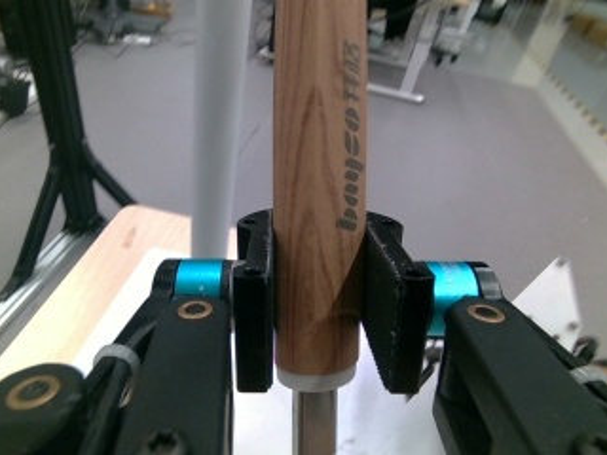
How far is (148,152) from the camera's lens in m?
1.855

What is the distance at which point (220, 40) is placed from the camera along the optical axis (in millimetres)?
140

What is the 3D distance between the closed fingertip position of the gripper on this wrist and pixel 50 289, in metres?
1.338

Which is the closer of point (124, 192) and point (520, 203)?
point (124, 192)

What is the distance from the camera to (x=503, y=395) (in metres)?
0.056

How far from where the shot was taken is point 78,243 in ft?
4.467

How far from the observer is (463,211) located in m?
1.955

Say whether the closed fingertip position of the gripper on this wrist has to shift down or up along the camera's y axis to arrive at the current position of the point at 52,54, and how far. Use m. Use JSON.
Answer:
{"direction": "up", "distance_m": 0.457}

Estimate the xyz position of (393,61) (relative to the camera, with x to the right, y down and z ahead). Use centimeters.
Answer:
(73.7, -137.1, 343.7)

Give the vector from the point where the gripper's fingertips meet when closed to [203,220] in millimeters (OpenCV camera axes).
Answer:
(-48, -9, 72)

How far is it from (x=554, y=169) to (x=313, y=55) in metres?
2.840

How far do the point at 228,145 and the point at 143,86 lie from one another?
255.1 cm

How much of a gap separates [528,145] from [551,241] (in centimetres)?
106.1

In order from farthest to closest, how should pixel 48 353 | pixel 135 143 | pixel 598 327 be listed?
pixel 135 143, pixel 598 327, pixel 48 353

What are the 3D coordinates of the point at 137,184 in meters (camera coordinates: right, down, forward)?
(-0.687, -0.176, 1.650)

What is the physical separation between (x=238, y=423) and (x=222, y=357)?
0.375 metres

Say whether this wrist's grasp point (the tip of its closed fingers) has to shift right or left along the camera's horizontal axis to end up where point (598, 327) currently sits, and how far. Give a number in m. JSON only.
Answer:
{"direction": "right", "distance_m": 1.044}

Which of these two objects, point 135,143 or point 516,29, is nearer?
point 135,143

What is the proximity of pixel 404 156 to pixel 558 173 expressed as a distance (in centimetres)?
94.3

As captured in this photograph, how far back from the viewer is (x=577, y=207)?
2.197m

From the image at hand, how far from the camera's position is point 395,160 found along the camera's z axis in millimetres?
2221

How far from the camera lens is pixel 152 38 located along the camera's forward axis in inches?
121.36

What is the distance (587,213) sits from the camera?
2170 millimetres

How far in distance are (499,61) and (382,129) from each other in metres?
2.553

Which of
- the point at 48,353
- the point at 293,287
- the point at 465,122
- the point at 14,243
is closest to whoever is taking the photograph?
the point at 293,287

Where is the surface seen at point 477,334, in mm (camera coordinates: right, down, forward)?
(27, 17, 67)
